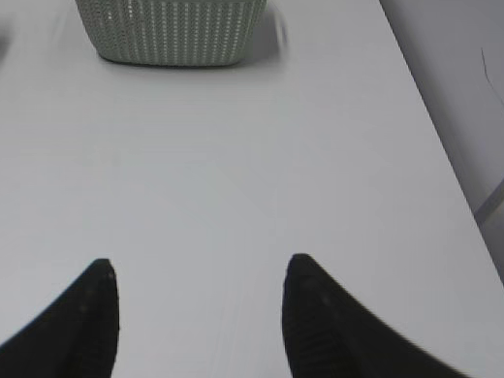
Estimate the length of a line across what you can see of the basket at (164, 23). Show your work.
Actual size ≈ 17.1 cm
Opposite edges: (83, 23), (256, 23)
Size in pixels = 256 − 83 = 173 px
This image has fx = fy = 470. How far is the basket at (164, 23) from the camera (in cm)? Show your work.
Distance from the camera = focal length × actual size / size in pixels = 470 × 17.1 / 173 = 46.5 cm
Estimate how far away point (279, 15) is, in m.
0.583
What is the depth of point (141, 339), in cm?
32.9
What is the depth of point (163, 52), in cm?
49.3
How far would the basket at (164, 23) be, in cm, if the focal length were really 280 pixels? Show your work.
Distance from the camera = focal length × actual size / size in pixels = 280 × 17.1 / 173 = 27.7 cm
